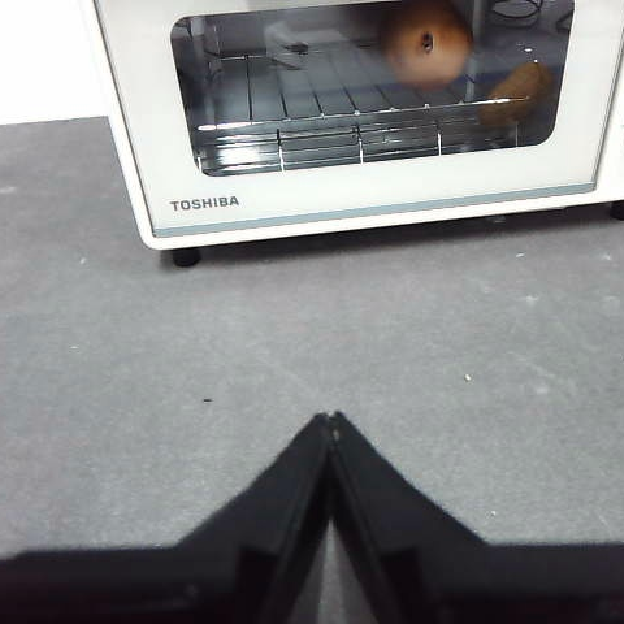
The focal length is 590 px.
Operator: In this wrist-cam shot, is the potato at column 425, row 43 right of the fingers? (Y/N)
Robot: Y
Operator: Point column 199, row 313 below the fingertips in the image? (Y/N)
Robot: N.
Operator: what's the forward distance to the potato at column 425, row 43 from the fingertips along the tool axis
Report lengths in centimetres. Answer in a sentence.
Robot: The axial distance from the jaws to the potato at column 425, row 43 is 26.9 centimeters.
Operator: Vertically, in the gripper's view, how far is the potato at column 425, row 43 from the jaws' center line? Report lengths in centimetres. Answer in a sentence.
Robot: For the arm to point straight at the potato at column 425, row 43, its up/down shift in the gripper's own frame is 9.7 centimeters up.
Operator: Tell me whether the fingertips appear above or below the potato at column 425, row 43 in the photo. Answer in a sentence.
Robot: The fingertips appear below the potato at column 425, row 43 in the photo.
